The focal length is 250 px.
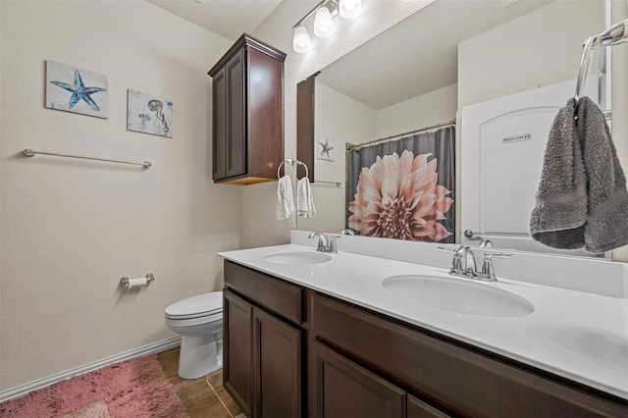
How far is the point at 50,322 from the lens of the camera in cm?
158

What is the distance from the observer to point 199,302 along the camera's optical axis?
178 centimetres

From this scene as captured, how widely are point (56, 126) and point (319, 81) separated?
1699mm

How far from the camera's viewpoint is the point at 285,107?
6.49ft

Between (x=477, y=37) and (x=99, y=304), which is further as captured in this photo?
(x=99, y=304)

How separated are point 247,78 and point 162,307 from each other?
1.87m

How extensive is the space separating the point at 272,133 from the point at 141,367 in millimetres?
1886

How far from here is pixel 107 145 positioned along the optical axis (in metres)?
1.77

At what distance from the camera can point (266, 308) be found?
1129 mm

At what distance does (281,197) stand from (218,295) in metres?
0.90

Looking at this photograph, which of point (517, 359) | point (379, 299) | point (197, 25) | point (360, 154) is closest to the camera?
point (517, 359)

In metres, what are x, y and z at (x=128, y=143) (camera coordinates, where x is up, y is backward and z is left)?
(0.48, -1.86, 1.37)

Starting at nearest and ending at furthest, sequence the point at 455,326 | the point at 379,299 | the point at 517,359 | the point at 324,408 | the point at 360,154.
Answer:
the point at 517,359 → the point at 455,326 → the point at 379,299 → the point at 324,408 → the point at 360,154

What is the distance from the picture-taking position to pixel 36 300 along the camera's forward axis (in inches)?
60.7

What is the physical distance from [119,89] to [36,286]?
1.39m

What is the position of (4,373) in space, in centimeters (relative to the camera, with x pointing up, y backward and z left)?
(-94, -145, 177)

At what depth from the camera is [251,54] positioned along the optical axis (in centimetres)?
178

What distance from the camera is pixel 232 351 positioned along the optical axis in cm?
139

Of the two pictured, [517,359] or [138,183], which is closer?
[517,359]

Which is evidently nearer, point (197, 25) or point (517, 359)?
point (517, 359)

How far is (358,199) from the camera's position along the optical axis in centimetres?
146

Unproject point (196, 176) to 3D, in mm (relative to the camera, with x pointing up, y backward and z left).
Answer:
(288, -2217, 1028)

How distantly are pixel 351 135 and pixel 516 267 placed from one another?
1.00 metres
